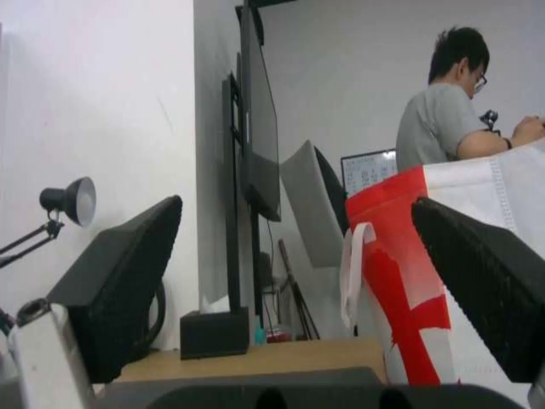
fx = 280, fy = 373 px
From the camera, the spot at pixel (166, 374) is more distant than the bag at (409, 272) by 15.1 inches.
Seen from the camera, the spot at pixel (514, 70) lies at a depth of 124.9 inches.
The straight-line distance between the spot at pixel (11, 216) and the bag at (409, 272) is 59.0 inches.
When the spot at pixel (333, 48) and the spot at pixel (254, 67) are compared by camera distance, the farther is the spot at pixel (333, 48).
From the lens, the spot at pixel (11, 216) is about 44.5 inches away.
